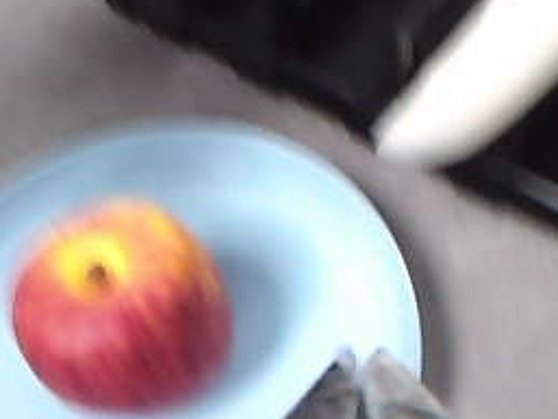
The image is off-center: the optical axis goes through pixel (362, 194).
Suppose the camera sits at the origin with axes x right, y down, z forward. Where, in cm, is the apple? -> (-7.8, 3.4, 31.6)
